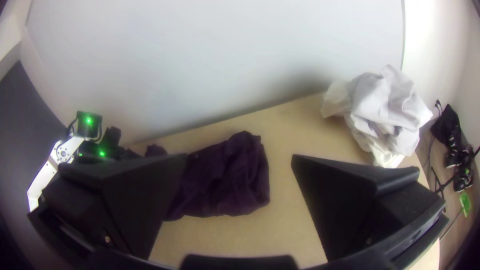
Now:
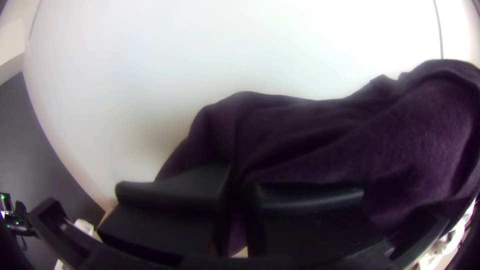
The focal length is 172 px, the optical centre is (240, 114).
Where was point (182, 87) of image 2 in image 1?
[184, 27]
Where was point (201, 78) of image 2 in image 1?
[198, 19]
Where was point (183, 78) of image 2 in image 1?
[185, 20]
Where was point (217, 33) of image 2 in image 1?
out of view
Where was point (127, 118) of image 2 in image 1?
[139, 58]
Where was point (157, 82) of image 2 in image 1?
[165, 26]
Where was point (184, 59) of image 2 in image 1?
[185, 8]
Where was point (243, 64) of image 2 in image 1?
[226, 7]
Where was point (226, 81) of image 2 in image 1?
[215, 19]
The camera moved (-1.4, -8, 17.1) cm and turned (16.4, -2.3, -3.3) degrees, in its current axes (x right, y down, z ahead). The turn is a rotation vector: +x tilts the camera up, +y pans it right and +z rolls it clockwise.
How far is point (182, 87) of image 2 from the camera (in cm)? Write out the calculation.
In image 1: (184, 27)
Lens distortion: too large to triangulate
Depth by eye ≈ 38.3 cm
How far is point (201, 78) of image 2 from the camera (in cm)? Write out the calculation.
In image 1: (198, 19)
Lens distortion: too large to triangulate
Depth by eye ≈ 36.9 cm
